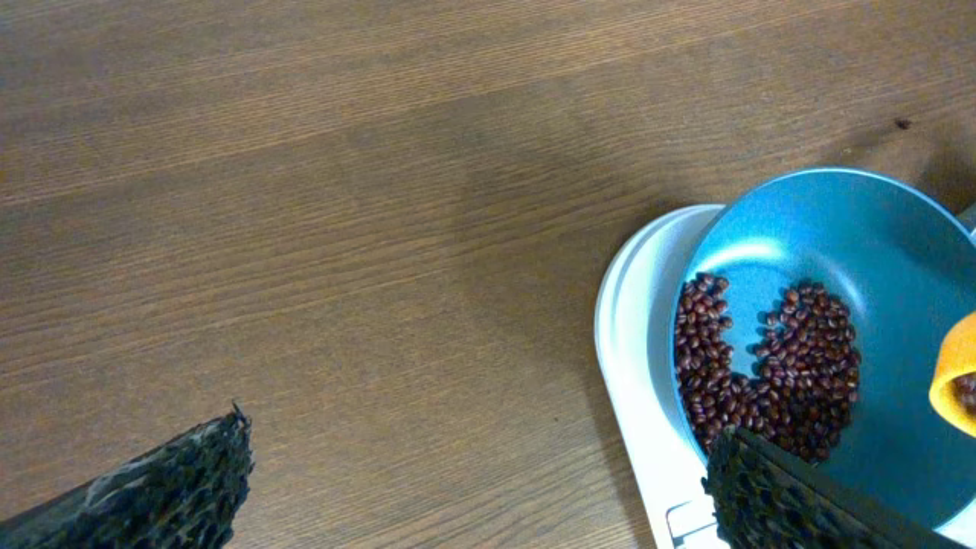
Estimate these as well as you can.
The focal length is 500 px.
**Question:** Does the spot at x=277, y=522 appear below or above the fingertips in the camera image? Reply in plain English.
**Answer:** In the camera image, the spot at x=277, y=522 is below the fingertips.

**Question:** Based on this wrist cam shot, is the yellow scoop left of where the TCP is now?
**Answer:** no

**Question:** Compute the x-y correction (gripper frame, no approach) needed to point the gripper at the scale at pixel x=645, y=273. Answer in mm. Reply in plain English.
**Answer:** To line the gripper up with the scale at pixel x=645, y=273 in its own frame, it should move 89mm right and 50mm down.

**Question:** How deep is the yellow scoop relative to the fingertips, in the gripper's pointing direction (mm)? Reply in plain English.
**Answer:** Moving straight along its axis, the tool tip reaches the level of the yellow scoop after 49mm.

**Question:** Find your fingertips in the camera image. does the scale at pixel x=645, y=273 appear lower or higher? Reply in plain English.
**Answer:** In the camera image, the scale at pixel x=645, y=273 appears higher than the fingertips.

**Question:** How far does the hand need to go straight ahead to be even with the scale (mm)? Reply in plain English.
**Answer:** The forward offset of the scale from the gripper's fingertips along the gripper's pointing direction is 182mm.

